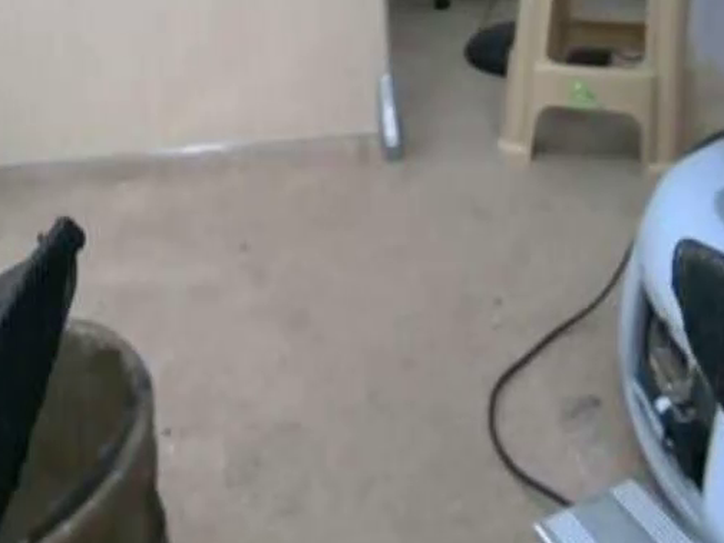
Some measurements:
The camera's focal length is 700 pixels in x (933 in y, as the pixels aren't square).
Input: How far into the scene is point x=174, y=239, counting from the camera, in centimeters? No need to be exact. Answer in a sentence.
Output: Point x=174, y=239 sits 128 centimeters from the camera.
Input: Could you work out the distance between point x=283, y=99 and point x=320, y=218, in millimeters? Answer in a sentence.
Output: The distance of point x=283, y=99 from point x=320, y=218 is about 352 millimeters.
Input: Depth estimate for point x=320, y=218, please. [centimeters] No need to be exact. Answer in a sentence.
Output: The range from the camera to point x=320, y=218 is 132 centimeters.
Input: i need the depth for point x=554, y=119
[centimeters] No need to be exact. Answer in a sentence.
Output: Seen from the camera, point x=554, y=119 lies at a depth of 166 centimeters.
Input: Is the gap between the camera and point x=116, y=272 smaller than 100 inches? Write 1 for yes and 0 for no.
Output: 1
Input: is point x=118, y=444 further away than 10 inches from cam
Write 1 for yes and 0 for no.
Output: 1
